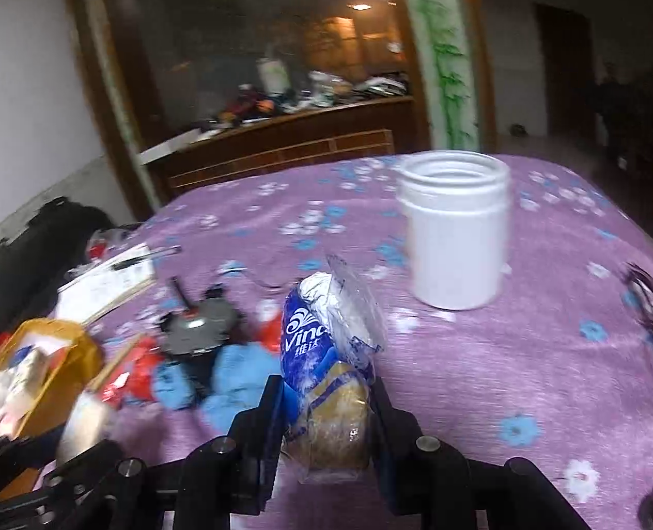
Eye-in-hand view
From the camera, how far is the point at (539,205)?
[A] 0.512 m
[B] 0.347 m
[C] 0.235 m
[B]

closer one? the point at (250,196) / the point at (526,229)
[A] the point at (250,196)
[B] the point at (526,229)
[B]

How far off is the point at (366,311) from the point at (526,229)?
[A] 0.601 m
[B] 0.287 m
[B]

